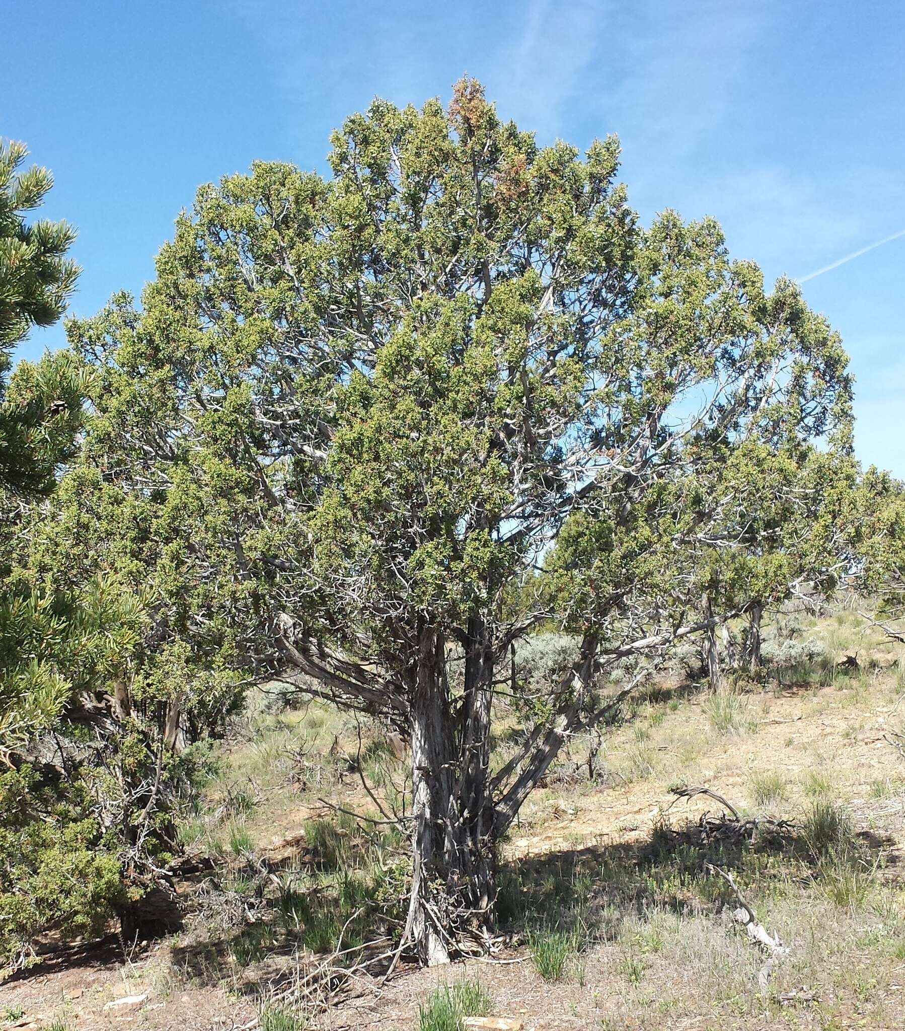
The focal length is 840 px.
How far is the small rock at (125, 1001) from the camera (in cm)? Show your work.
Edges: (104, 1004), (147, 998)
True span ≈ 38.2 cm
Apparent span = √((147 - 104)² + (1004 - 998)²) = 43 px
Distance from the camera = focal length × true span / apparent span = 840 × 38.2 / 43 = 746.2 cm
